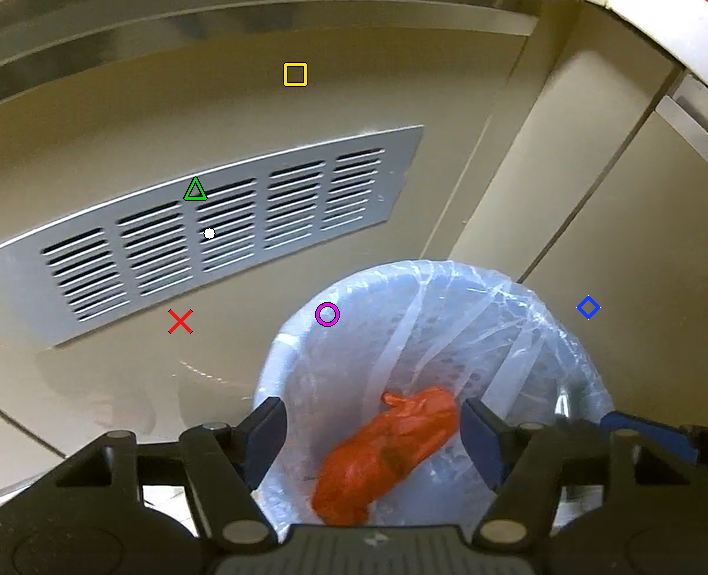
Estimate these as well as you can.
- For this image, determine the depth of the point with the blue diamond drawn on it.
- about 29.7 centimeters
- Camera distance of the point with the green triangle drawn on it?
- about 18.3 centimeters
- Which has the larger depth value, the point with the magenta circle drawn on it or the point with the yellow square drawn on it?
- the point with the magenta circle drawn on it
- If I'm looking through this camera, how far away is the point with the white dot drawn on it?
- about 21.1 centimeters
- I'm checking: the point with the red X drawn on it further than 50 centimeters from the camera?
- no
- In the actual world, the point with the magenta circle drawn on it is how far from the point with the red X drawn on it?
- about 9.2 centimeters
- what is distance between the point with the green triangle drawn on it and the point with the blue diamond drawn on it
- about 27.6 centimeters
